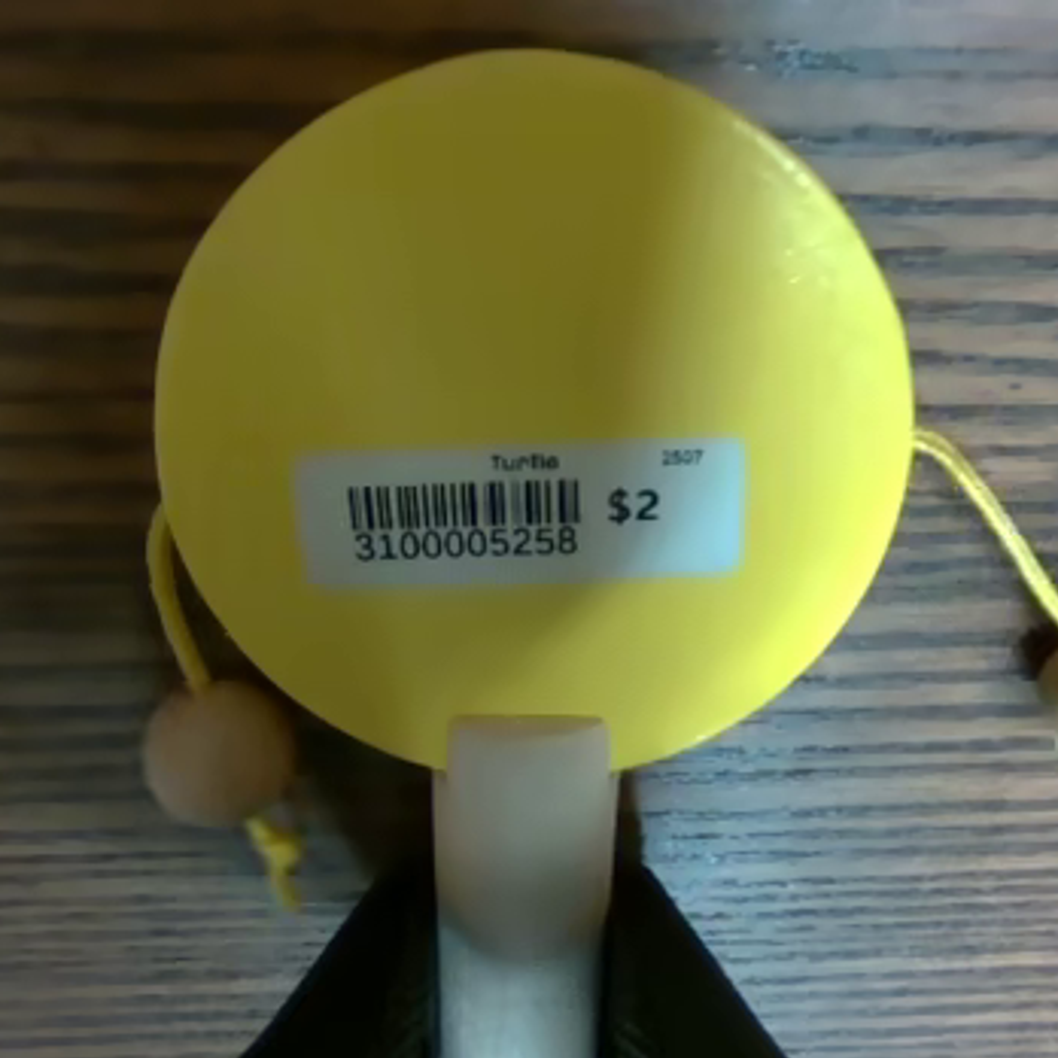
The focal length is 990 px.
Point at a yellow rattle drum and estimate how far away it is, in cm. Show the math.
Location: (536, 363)
Endpoints: (599, 59), (676, 751)
Size in pixels = sqrt((676 - 599)**2 + (751 - 59)**2) = 696 px
Actual size ~ 4.8 cm
Distance from the camera = focal length * actual size / size in pixels = 990 * 4.8 / 696 = 6.8 cm
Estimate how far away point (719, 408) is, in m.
0.06
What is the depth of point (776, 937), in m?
0.10
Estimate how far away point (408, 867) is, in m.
0.09
